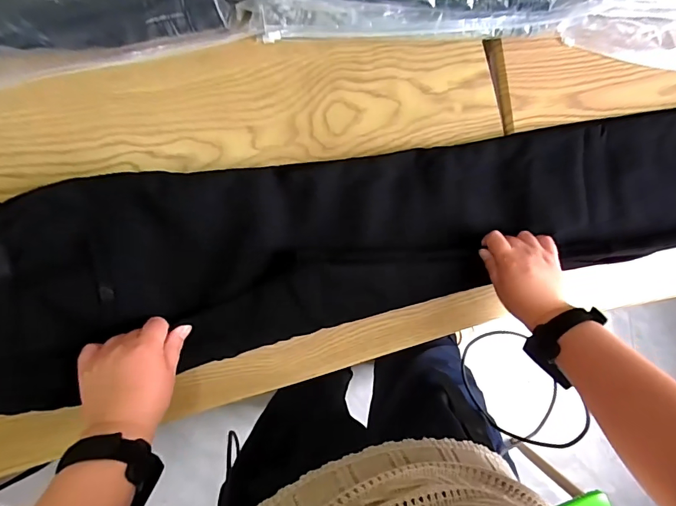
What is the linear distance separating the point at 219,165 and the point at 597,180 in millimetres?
454

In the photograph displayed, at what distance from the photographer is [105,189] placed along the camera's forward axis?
45.5 centimetres

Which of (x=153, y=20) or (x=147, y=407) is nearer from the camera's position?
(x=147, y=407)

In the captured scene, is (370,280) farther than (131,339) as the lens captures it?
Yes

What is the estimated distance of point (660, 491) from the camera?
27.5 centimetres

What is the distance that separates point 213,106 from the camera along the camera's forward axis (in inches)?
19.63

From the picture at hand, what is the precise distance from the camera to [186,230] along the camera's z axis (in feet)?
1.538

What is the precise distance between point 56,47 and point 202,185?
0.199 metres

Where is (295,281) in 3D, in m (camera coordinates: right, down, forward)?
(-0.043, 0.032, 0.474)

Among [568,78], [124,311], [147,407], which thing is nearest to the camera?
[147,407]

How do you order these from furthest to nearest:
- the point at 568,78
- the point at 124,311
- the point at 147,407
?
the point at 568,78, the point at 124,311, the point at 147,407

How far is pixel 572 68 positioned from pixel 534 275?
0.286 metres

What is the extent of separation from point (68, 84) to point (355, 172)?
1.028ft

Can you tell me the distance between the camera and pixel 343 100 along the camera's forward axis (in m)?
0.507

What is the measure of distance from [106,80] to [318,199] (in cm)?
25.4

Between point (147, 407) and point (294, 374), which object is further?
point (294, 374)

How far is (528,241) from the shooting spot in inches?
18.50

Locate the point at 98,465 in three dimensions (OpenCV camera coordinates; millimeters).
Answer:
(-183, 167, 353)

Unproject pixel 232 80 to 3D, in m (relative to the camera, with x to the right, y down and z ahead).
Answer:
(-0.111, -0.189, 0.502)

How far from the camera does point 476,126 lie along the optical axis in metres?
0.512

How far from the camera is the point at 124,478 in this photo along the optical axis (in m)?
0.361

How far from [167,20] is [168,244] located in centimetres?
23.1

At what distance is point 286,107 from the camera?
0.505 m
